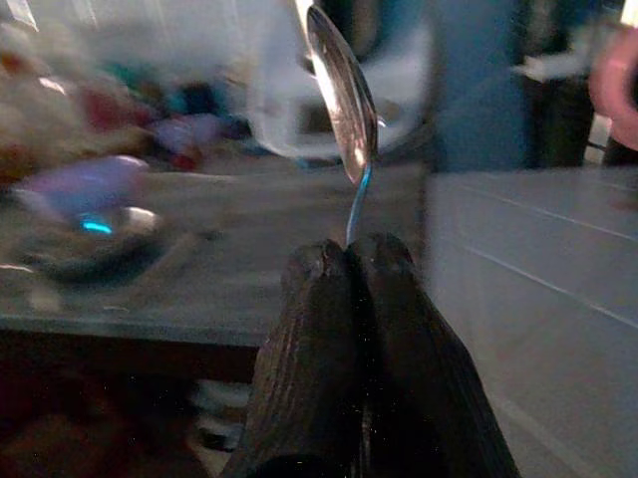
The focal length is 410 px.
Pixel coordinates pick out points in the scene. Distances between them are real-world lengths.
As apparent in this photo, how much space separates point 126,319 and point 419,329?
34.9 centimetres

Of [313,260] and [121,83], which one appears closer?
[313,260]

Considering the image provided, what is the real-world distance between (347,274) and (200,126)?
0.825m

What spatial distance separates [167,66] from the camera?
3.002 ft

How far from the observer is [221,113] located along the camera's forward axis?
3.021ft

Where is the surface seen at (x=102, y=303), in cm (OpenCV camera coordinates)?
(-20.4, 6.4, 37.9)

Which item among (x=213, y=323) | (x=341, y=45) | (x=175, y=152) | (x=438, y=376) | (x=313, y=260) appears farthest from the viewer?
(x=175, y=152)

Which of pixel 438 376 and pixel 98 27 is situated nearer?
pixel 438 376

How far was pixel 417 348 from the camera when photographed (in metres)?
0.063

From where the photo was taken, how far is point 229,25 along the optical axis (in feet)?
2.813

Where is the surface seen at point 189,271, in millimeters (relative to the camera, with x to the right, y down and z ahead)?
(-130, 37, 407)

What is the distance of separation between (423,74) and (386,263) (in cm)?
57.3

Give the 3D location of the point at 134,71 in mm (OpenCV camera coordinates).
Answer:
(-426, -379, 927)

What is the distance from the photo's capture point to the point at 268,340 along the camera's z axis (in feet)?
0.225

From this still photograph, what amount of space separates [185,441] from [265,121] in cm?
77.7

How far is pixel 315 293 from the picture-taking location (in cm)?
7.3

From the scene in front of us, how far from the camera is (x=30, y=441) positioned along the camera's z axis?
2.816ft

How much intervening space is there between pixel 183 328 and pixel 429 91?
0.468m

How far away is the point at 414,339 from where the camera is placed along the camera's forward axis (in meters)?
0.064

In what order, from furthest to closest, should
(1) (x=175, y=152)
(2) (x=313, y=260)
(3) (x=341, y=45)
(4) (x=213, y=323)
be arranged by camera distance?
(1) (x=175, y=152) → (4) (x=213, y=323) → (3) (x=341, y=45) → (2) (x=313, y=260)

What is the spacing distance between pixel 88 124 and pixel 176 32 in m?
0.281

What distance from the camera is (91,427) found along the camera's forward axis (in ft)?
3.112

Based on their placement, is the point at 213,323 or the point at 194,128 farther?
the point at 194,128
